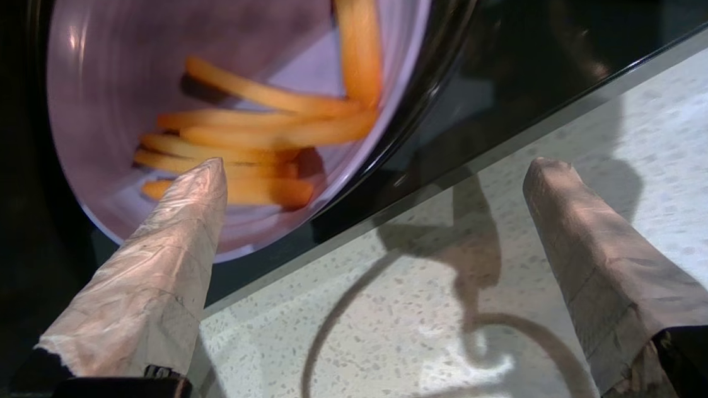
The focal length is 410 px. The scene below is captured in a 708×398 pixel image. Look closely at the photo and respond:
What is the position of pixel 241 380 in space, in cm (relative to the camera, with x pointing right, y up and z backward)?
(-7.3, -11.8, -26.2)

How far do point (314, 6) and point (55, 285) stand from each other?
0.206 m

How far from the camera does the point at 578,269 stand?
9.5 centimetres

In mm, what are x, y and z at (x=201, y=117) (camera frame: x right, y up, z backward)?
(-74, 39, -194)

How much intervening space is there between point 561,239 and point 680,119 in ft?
0.388

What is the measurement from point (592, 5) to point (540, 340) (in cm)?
14.2

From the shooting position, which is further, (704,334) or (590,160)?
(590,160)

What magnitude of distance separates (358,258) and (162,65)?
0.492 ft

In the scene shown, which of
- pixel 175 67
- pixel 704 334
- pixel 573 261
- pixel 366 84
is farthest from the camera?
pixel 175 67

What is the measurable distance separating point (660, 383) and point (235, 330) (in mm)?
241

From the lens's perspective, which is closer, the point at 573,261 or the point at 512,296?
the point at 573,261

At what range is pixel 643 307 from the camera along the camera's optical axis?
73 mm

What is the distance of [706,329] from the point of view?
0.223 feet

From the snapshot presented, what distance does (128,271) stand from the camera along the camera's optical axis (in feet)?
0.270

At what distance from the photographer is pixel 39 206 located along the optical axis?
0.233 metres

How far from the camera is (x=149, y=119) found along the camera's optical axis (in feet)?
0.705

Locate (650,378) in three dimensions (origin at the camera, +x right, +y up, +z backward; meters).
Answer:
(0.051, -0.031, -0.071)

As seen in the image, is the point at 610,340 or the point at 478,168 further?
the point at 478,168

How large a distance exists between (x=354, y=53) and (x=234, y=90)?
65 millimetres

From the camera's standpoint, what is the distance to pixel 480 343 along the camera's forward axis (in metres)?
0.202

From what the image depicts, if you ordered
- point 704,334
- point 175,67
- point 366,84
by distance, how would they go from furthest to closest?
point 175,67 → point 366,84 → point 704,334

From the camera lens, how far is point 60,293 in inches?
8.75

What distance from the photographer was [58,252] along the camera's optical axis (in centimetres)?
23.2
